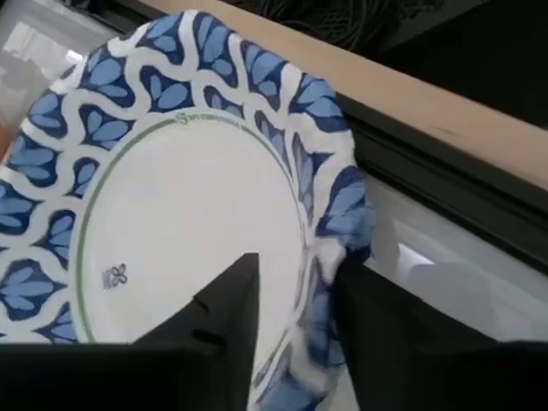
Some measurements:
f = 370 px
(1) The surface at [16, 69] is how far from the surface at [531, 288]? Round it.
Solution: 0.37 m
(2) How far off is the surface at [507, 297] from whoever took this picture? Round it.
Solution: 0.13 m
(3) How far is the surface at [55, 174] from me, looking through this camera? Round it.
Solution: 0.19 m
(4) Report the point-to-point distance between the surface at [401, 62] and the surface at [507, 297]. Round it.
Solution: 0.43 m
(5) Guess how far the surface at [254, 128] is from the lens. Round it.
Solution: 0.16 m
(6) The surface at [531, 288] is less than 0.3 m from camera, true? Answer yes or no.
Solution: Yes
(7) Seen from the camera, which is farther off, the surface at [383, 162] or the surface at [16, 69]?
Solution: The surface at [16, 69]
